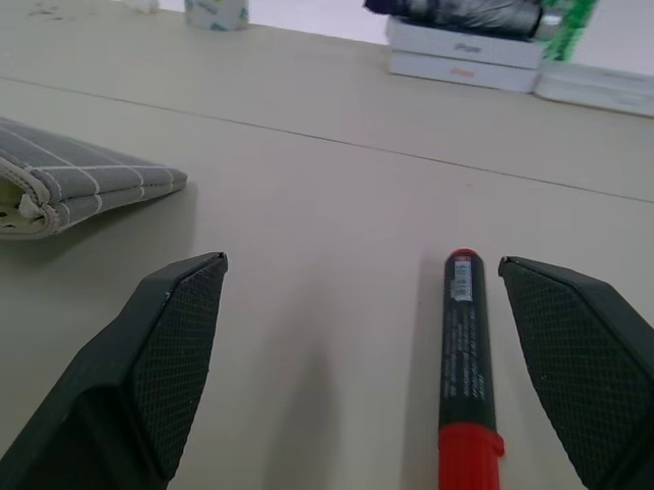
**Which of the surface at [176, 351] or the red marker at [466, 352] is the shorter distance from the camera?**
the surface at [176, 351]

